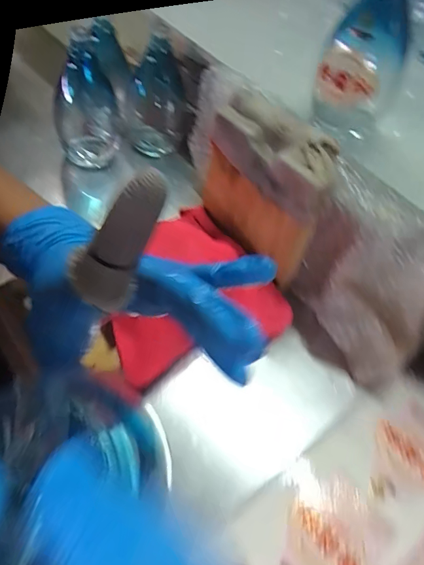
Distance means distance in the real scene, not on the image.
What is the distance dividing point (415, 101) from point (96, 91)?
1.394 feet

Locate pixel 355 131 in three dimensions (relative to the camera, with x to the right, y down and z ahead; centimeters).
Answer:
(14.0, -14.7, 42.1)

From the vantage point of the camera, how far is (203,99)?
0.478 meters

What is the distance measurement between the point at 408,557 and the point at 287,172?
0.952 ft

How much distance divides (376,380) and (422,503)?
0.321 feet

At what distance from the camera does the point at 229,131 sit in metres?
0.388

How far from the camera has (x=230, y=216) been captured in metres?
0.447

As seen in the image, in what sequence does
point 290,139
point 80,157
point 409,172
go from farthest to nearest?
point 409,172 → point 80,157 → point 290,139

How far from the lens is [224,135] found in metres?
0.391

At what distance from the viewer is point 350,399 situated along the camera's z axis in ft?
1.188

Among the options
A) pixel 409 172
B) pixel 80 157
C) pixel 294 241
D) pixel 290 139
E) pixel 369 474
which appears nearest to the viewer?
pixel 369 474

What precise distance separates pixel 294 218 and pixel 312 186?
0.046 m

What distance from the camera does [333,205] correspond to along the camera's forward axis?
1.125 feet

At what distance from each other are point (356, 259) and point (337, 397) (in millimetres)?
115

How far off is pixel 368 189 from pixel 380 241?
0.044 m

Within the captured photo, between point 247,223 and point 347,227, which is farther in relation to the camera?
point 247,223

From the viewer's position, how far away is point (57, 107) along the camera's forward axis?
0.510 metres

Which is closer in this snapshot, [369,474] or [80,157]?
[369,474]

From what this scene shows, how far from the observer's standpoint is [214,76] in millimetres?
460

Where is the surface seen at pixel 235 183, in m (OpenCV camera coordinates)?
(0.022, -0.094, 0.411)

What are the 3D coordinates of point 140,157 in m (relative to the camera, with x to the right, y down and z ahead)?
(-0.095, -0.166, 0.575)

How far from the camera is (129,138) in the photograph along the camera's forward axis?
0.583 metres

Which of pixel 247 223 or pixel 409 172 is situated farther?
pixel 409 172
